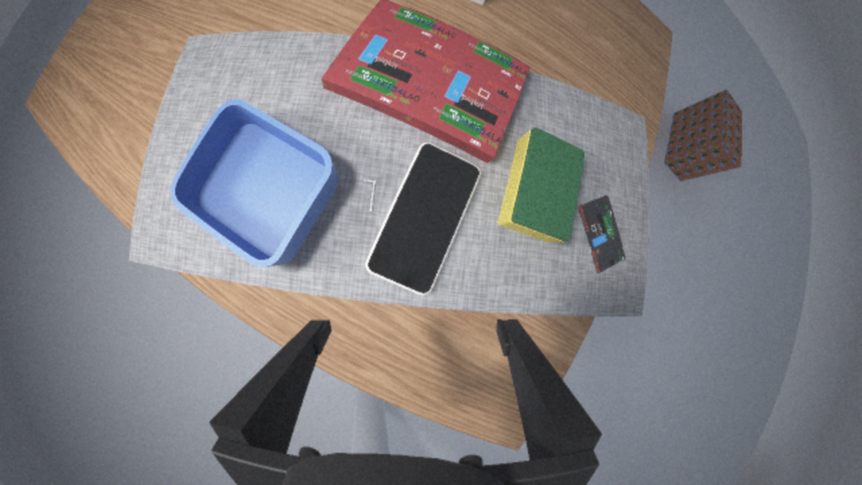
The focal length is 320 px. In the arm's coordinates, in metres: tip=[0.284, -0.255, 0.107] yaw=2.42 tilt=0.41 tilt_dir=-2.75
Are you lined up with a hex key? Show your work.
Hex key: at (372, 194)
Going straight down, the gripper lands at: (390, 287)
Offset right in the picture ≈ -0.017 m
Offset up in the picture ≈ 0.090 m
Picture right, in the arm's axes = (cos(yaw), sin(yaw)) = (cos(2.42), sin(2.42)) = (-0.751, 0.661)
Picture up, in the arm's axes = (-sin(yaw), cos(yaw)) = (-0.661, -0.751)
Move = offset right × picture right + offset up × picture up = -0.017 × (-0.751, 0.661) + 0.090 × (-0.661, -0.751) = (-0.047, -0.079) m
New position = tip + move = (0.284, -0.255) + (-0.047, -0.079) = (0.237, -0.334) m
Distance to move = √((-0.047)² + (-0.079)²) = 0.092 m
Lined up (within 0.02 m)? 0.092 ≥ 0.02, so no
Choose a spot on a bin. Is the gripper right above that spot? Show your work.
Bin: at (255, 183)
Going straight down, the gripper lands at: (390, 287)
Offset right in the picture ≈ -0.138 m
Offset up in the picture ≈ 0.104 m
Picture right, in the arm's axes = (cos(yaw), sin(yaw)) = (cos(2.42), sin(2.42)) = (-0.751, 0.661)
Picture up, in the arm's axes = (-sin(yaw), cos(yaw)) = (-0.661, -0.751)
Move = offset right × picture right + offset up × picture up = -0.138 × (-0.751, 0.661) + 0.104 × (-0.661, -0.751) = (0.035, -0.169) m
New position = tip + move = (0.284, -0.255) + (0.035, -0.169) = (0.319, -0.424) m
Distance to move = √(0.035² + (-0.169)²) = 0.173 m
Lined up (within 0.02 m)? 0.173 ≥ 0.02, so no
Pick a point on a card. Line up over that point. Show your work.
Card: at (602, 233)
Going straight down, the gripper lands at: (390, 287)
Offset right in the picture ≈ 0.255 m
Offset up in the picture ≈ 0.052 m
Picture right, in the arm's axes = (cos(yaw), sin(yaw)) = (cos(2.42), sin(2.42)) = (-0.751, 0.661)
Picture up, in the arm's axes = (-sin(yaw), cos(yaw)) = (-0.661, -0.751)
Move = offset right × picture right + offset up × picture up = 0.255 × (-0.751, 0.661) + 0.052 × (-0.661, -0.751) = (-0.226, 0.130) m
New position = tip + move = (0.284, -0.255) + (-0.226, 0.130) = (0.058, -0.125) m
Distance to move = √((-0.226)² + 0.130²) = 0.261 m
Lined up before the move (within 0.02 m)? 0.261 ≥ 0.02, so no
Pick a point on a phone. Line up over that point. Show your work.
Phone: at (423, 220)
Going straight down, the gripper lands at: (390, 287)
Offset right in the picture ≈ 0.032 m
Offset up in the picture ≈ 0.065 m
Picture right, in the arm's axes = (cos(yaw), sin(yaw)) = (cos(2.42), sin(2.42)) = (-0.751, 0.661)
Picture up, in the arm's axes = (-sin(yaw), cos(yaw)) = (-0.661, -0.751)
Move = offset right × picture right + offset up × picture up = 0.032 × (-0.751, 0.661) + 0.065 × (-0.661, -0.751) = (-0.067, -0.028) m
New position = tip + move = (0.284, -0.255) + (-0.067, -0.028) = (0.217, -0.283) m
Distance to move = √((-0.067)² + (-0.028)²) = 0.073 m
Lined up before the move (within 0.02 m)? 0.073 ≥ 0.02, so no
